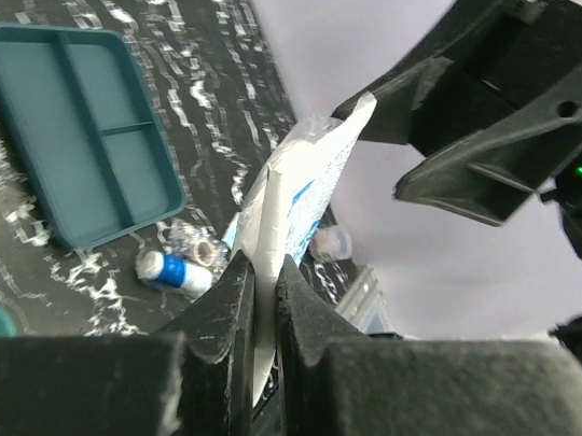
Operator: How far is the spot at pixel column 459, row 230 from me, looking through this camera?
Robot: Maybe 0.796m.
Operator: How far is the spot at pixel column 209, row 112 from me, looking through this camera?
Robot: Maybe 0.596m.
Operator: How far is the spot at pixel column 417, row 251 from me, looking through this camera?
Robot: Maybe 0.848m.
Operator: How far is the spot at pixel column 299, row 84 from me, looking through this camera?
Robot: Maybe 0.821m.
